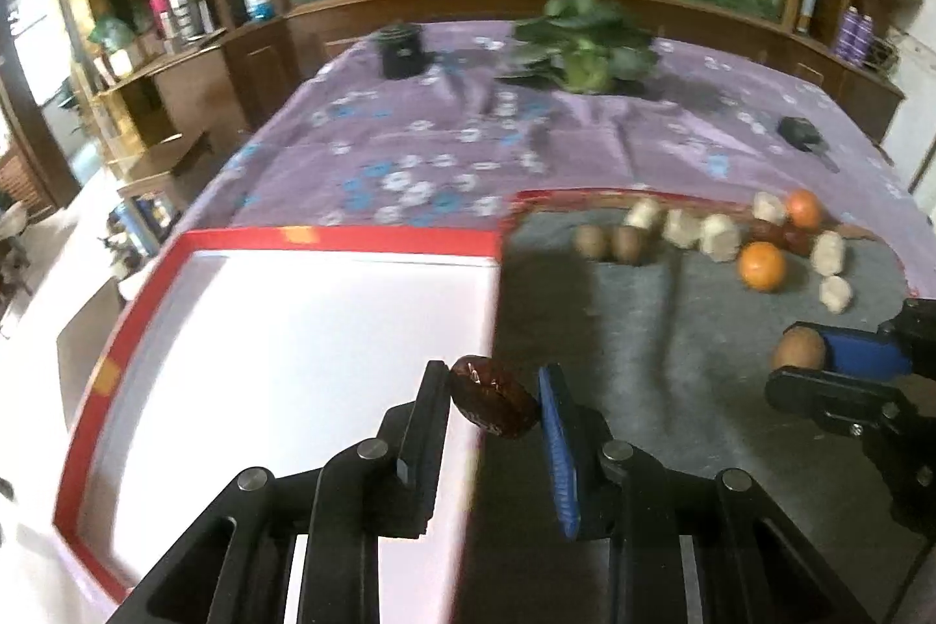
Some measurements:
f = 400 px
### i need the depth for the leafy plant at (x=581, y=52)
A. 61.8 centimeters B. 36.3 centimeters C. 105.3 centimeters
B

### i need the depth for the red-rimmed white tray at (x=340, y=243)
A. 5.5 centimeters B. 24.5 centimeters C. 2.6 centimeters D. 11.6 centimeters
B

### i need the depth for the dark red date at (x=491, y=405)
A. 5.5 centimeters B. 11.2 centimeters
B

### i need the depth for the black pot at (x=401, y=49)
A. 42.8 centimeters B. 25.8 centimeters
A

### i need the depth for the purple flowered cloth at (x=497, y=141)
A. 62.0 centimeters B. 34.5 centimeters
B

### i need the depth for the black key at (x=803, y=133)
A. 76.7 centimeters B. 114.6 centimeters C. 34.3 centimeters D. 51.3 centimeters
C

